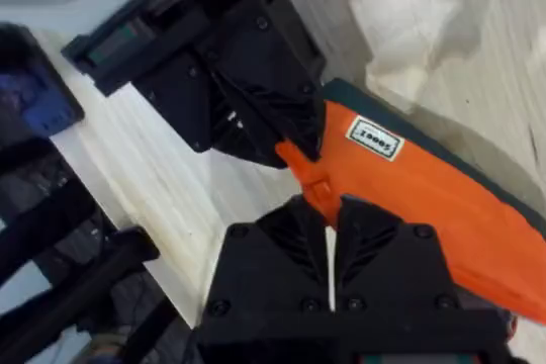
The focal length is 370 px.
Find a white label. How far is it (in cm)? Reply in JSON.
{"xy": [367, 132], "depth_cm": 24.9}
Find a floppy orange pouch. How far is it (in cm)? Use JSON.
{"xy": [382, 165], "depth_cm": 24.4}
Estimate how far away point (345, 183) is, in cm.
23.3
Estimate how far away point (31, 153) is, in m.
1.267
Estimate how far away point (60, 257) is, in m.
1.996
